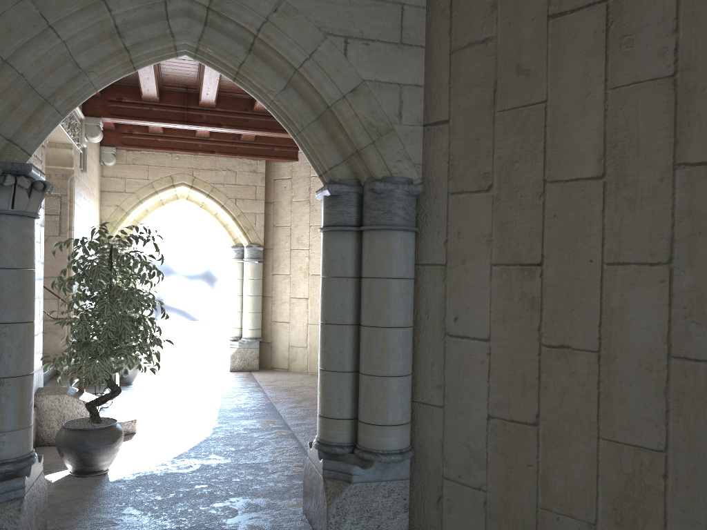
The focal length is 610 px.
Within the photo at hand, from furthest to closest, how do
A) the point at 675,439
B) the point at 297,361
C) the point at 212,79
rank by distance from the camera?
the point at 297,361
the point at 212,79
the point at 675,439

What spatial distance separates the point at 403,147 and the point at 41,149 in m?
3.09

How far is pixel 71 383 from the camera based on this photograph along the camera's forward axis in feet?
12.3

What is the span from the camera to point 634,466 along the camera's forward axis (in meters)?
2.28

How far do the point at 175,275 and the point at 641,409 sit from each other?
8.73m

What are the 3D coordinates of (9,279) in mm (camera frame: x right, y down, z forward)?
(-1460, -58, 2594)

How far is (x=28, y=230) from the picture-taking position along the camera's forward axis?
2660mm

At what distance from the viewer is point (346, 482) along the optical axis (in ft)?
9.40

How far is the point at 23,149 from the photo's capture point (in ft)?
8.67

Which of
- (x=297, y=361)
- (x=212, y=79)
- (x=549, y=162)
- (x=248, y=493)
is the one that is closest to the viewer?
(x=549, y=162)

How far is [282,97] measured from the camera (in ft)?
9.51

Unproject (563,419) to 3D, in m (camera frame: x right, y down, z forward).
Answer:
(0.85, 0.51, 2.48)

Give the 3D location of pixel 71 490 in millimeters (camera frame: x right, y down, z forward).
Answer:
(-1663, 1161, 3606)

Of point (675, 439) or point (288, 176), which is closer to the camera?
point (675, 439)

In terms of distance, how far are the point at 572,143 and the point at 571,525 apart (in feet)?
5.05

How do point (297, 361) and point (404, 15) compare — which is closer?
point (404, 15)

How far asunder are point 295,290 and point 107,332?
4857mm

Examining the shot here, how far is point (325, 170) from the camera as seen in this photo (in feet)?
9.86

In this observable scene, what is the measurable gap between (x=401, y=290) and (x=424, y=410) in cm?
61

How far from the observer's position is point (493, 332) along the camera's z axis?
107 inches

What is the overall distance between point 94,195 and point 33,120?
5.14 meters

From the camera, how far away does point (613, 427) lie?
7.67ft

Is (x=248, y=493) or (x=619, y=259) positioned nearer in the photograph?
(x=619, y=259)
